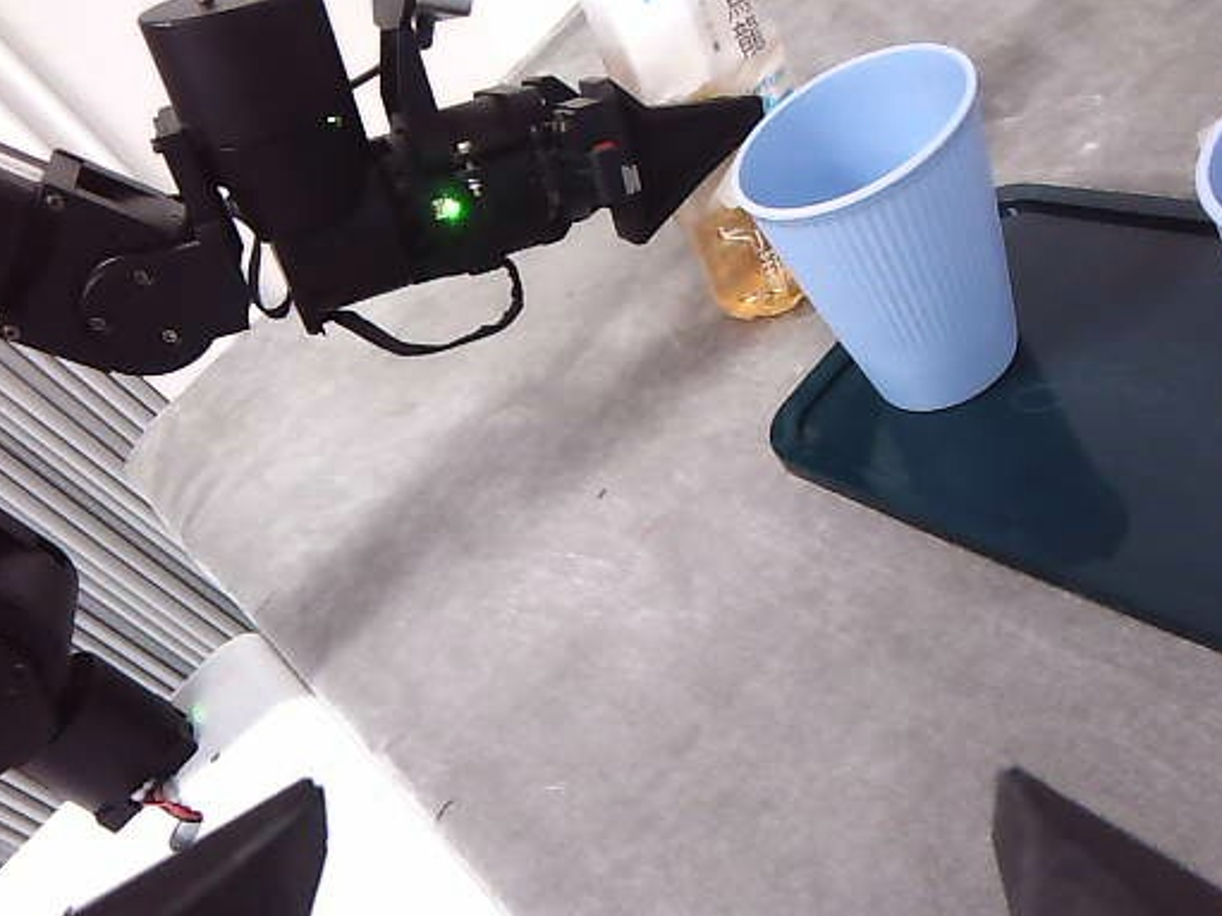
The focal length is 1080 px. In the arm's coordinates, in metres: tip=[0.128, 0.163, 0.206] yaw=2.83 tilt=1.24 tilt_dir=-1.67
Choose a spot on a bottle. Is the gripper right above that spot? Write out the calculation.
Bottle: pixel (680, 39)
Spot straight below the gripper: below the image
Gap right in the image ~ -0.013 m
Gap up in the image ~ 0.352 m
Image right, in the arm's axes = (cos(yaw), sin(yaw)) = (cos(2.83), sin(2.83)) = (-0.952, 0.307)
Image up, in the arm's axes = (-sin(yaw), cos(yaw)) = (-0.307, -0.952)
Move = gap right * image right + gap up * image up = -0.013 * (-0.952, 0.307) + 0.352 * (-0.307, -0.952) = (-0.096, -0.339) m
Target = tip + move = (0.128, 0.163) + (-0.096, -0.339) = (0.032, -0.176) m
Length of the move = sqrt((-0.096)**2 + (-0.339)**2) = 0.352 m
Lined up (within 0.02 m)? 0.352 >= 0.02, so no
